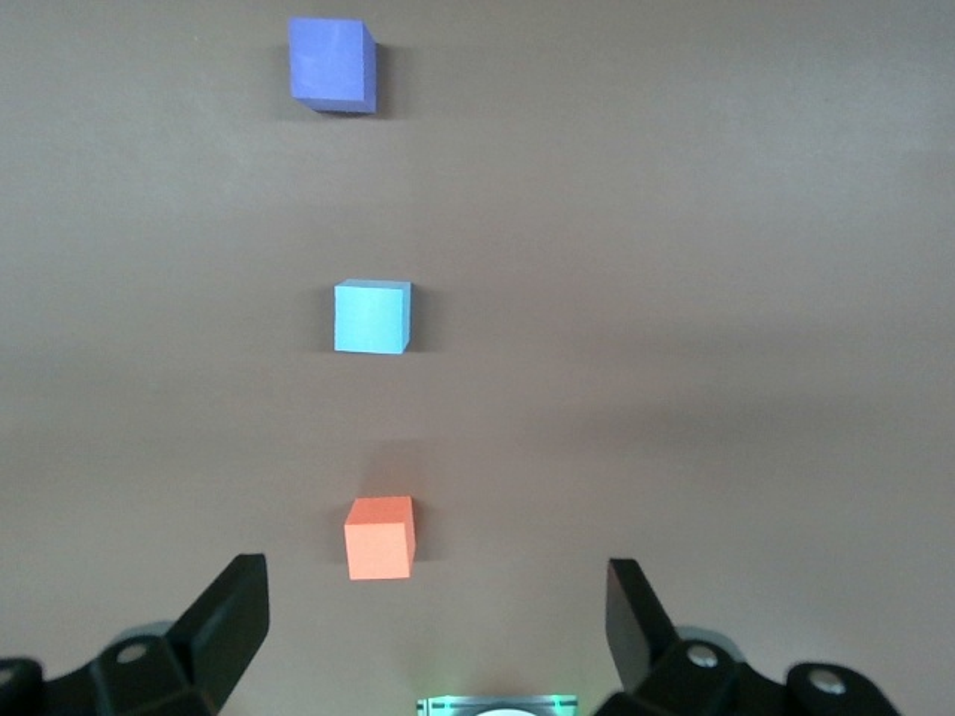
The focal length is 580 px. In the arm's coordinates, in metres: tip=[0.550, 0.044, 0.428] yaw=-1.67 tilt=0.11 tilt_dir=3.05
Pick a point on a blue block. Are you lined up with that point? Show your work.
Blue block: pixel (373, 318)
Spot straight below the gripper: (466, 325)
Offset right in the picture ≈ -0.081 m
Offset up in the picture ≈ 0.018 m
Picture right, in the arm's axes = (cos(yaw), sin(yaw)) = (cos(-1.67), sin(-1.67)) = (-0.099, -0.995)
Picture up, in the arm's axes = (-sin(yaw), cos(yaw)) = (0.995, -0.099)
Move = offset right · picture right + offset up · picture up = -0.081 · (-0.099, -0.995) + 0.018 · (0.995, -0.099) = (0.026, 0.079) m
New position = tip + move = (0.550, 0.044) + (0.026, 0.079) = (0.576, 0.123) m
Length of the move = √(0.026² + 0.079²) = 0.083 m
Lined up (within 0.02 m)? 0.083 ≥ 0.02, so no
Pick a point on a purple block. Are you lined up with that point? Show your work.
Purple block: pixel (330, 64)
Spot straight below the gripper: (466, 325)
Offset right in the picture ≈ -0.107 m
Offset up in the picture ≈ 0.229 m
Picture right, in the arm's axes = (cos(yaw), sin(yaw)) = (cos(-1.67), sin(-1.67)) = (-0.099, -0.995)
Picture up, in the arm's axes = (-sin(yaw), cos(yaw)) = (0.995, -0.099)
Move = offset right · picture right + offset up · picture up = -0.107 · (-0.099, -0.995) + 0.229 · (0.995, -0.099) = (0.238, 0.084) m
New position = tip + move = (0.550, 0.044) + (0.238, 0.084) = (0.788, 0.128) m
Length of the move = √(0.238² + 0.084²) = 0.252 m
Lined up (within 0.02 m)? 0.252 ≥ 0.02, so no
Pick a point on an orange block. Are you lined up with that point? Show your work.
Orange block: pixel (379, 537)
Spot straight below the gripper: (466, 325)
Offset right in the picture ≈ -0.088 m
Offset up in the picture ≈ -0.205 m
Picture right, in the arm's axes = (cos(yaw), sin(yaw)) = (cos(-1.67), sin(-1.67)) = (-0.099, -0.995)
Picture up, in the arm's axes = (-sin(yaw), cos(yaw)) = (0.995, -0.099)
Move = offset right · picture right + offset up · picture up = -0.088 · (-0.099, -0.995) + (-0.205) · (0.995, -0.099) = (-0.195, 0.108) m
New position = tip + move = (0.550, 0.044) + (-0.195, 0.108) = (0.355, 0.152) m
Length of the move = √((-0.195)² + 0.108²) = 0.223 m
Lined up (within 0.02 m)? 0.223 ≥ 0.02, so no
